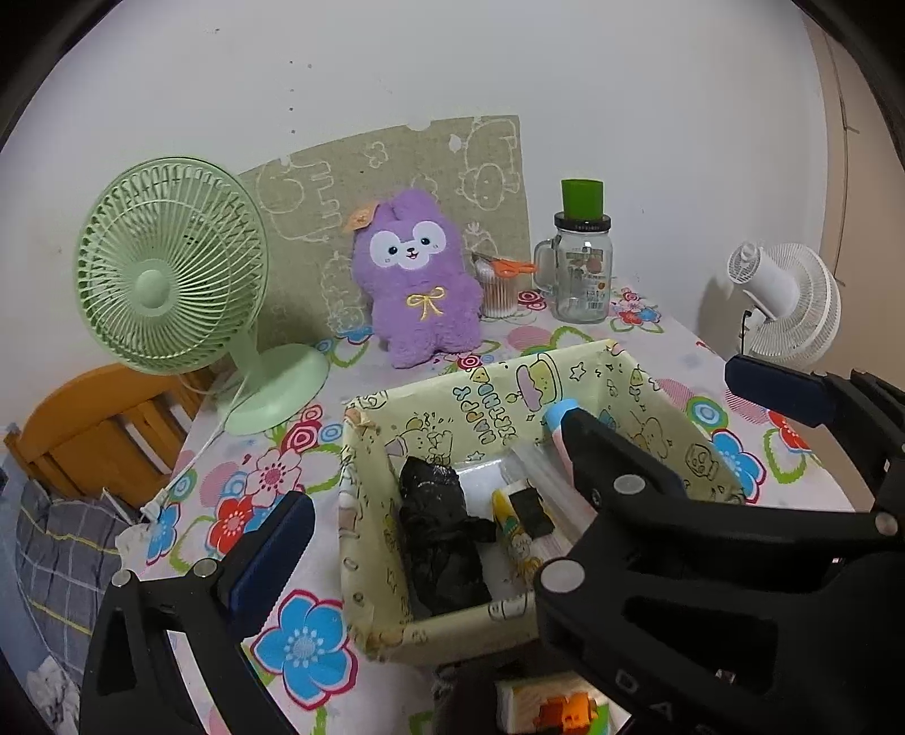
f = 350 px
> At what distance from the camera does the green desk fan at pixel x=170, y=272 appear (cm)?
20.1 centimeters
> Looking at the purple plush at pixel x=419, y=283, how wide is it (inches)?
4.8 inches
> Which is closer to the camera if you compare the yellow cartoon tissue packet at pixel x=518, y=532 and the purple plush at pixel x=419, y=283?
the yellow cartoon tissue packet
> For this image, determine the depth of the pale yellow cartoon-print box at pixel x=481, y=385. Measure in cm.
23.1 centimeters
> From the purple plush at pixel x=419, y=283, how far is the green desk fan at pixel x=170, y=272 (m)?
0.263 meters
